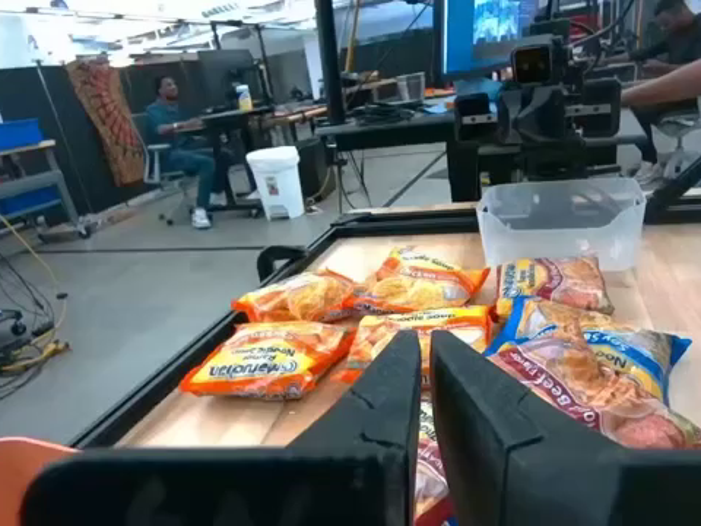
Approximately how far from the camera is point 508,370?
0.327 m

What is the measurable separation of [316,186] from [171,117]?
1425 millimetres

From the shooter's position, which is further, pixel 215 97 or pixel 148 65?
pixel 148 65

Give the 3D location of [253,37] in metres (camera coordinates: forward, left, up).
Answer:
(5.151, 1.033, 2.420)

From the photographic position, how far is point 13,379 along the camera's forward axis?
7.816 ft

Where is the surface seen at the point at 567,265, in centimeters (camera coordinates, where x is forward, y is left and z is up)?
(51.3, -24.3, -0.3)

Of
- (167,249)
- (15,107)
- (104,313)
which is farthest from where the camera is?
(15,107)

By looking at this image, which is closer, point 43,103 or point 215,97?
point 215,97

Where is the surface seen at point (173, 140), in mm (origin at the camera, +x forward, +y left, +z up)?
(4484, 1632, 1126)

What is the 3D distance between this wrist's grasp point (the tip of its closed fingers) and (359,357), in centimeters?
31.4

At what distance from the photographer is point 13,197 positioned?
437.4cm

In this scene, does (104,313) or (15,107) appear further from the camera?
(15,107)

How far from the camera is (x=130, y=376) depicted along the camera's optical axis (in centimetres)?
220.9

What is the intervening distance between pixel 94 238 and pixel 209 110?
5.611 feet

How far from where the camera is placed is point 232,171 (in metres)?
4.979

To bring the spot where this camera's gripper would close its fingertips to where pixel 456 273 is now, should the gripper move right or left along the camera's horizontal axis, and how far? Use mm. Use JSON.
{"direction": "right", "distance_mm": 102}

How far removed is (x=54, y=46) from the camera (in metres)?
5.033

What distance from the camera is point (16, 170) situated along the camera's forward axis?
14.440 feet

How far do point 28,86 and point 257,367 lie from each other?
5561 mm

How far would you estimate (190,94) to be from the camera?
191.55 inches

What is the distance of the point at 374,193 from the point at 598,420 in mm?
3902

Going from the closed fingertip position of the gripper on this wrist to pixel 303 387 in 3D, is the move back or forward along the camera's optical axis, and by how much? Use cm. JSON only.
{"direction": "forward", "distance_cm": 29.8}

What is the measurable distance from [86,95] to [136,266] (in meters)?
2.622

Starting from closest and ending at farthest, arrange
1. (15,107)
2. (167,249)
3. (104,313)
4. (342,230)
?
(342,230) < (104,313) < (167,249) < (15,107)

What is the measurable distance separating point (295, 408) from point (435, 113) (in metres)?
0.900

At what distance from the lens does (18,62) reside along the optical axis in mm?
4783

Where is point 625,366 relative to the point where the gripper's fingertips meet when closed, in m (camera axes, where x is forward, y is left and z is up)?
(0.225, -0.186, -0.056)
